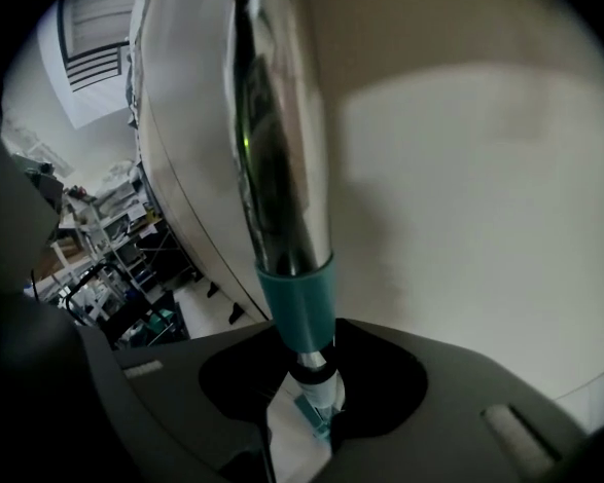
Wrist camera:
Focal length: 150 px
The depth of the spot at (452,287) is 8.2 centimetres.
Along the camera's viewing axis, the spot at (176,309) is 113.2 centimetres out.
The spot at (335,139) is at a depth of 8.3 centimetres.
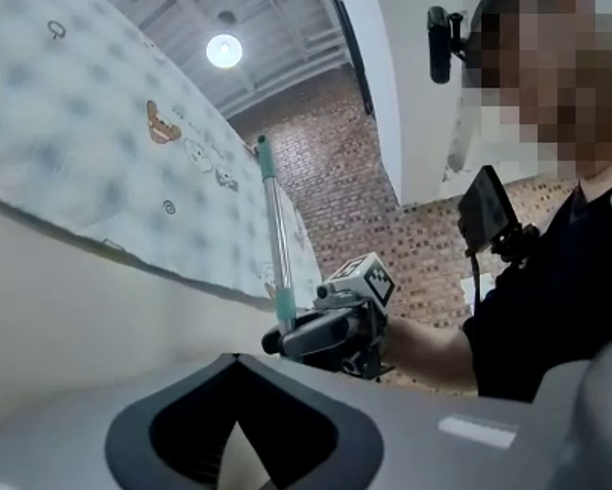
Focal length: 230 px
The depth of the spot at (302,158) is 298.2 centimetres.
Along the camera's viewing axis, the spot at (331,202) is 264.1 centimetres out.
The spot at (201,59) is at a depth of 298.4 centimetres.
